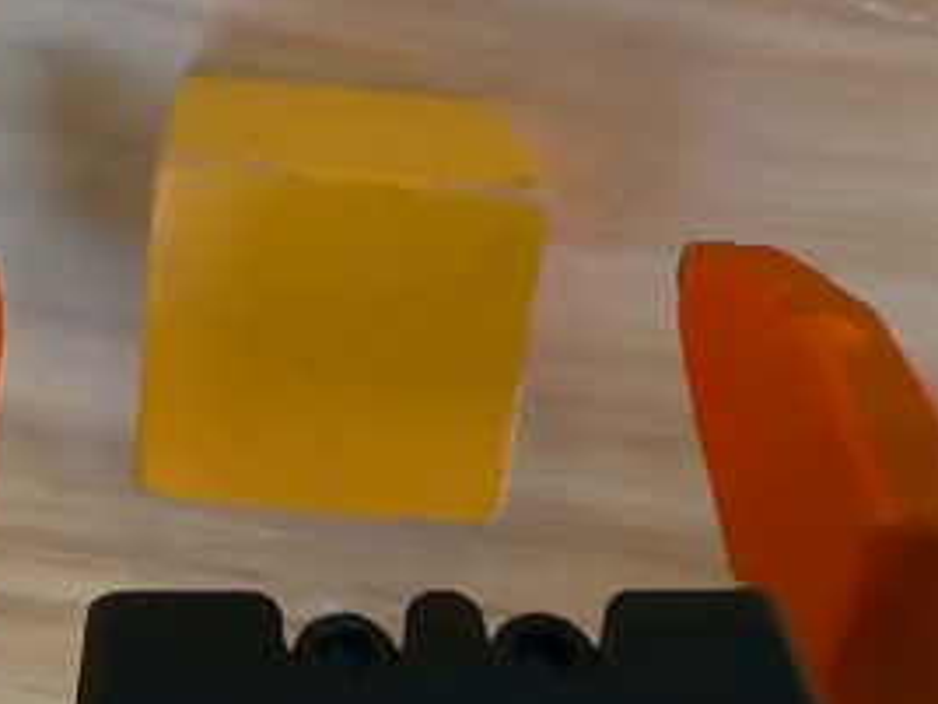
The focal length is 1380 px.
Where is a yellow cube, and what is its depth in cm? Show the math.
Position in the image: (344, 250)
Endpoints: (147, 281), (530, 320)
Apparent span = √((530 − 147)² + (320 − 281)²) = 385 px
Real span ≈ 3.9 cm
Depth = focal length × real span ÷ apparent span = 1380 × 3.9 ÷ 385 = 14.0 cm
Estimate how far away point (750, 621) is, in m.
0.081
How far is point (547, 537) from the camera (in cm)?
19.5
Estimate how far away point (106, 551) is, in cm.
19.7
